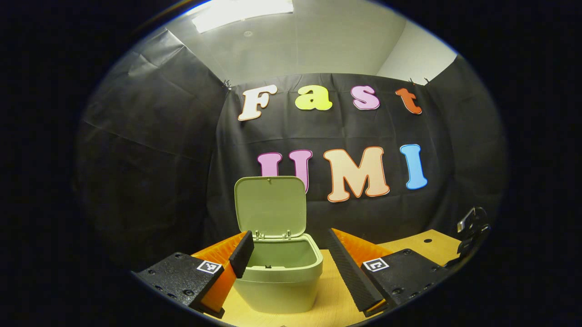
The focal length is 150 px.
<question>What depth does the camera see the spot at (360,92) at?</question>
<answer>753 mm</answer>
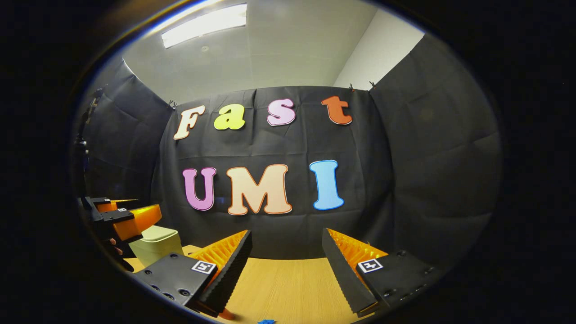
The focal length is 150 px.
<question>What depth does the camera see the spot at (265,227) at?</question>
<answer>721 mm</answer>
